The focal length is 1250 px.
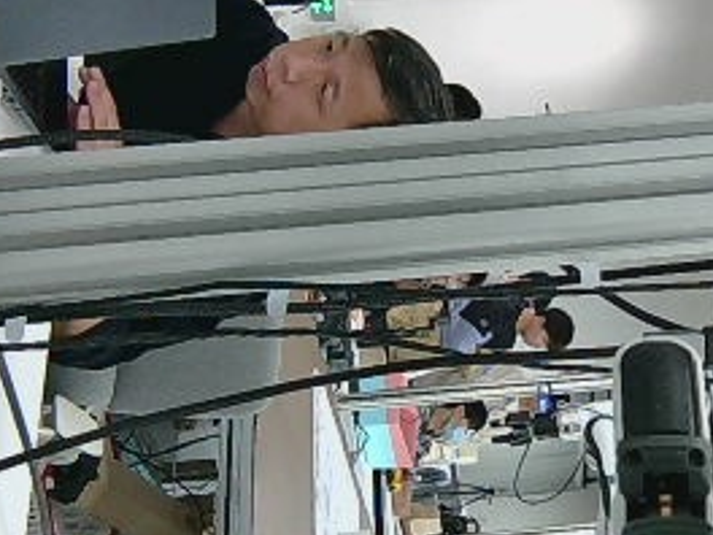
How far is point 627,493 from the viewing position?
230 millimetres

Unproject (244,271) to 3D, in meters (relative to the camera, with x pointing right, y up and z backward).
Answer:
(-0.042, -0.002, -0.494)

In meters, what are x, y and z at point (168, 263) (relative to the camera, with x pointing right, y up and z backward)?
(-0.070, 0.001, -0.495)

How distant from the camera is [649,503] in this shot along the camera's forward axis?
0.746 feet

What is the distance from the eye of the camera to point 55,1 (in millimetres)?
1203

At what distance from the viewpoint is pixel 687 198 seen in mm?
485

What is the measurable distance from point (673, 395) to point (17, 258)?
0.319m

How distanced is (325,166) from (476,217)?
64 millimetres

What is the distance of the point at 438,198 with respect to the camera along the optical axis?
0.491m

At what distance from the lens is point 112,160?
0.517 meters

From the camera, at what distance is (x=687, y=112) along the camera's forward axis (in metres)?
0.500

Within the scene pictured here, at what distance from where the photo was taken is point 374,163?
50.4 centimetres

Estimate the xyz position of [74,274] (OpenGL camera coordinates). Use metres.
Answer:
(-0.105, -0.003, -0.495)

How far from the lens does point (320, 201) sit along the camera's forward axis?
19.54 inches
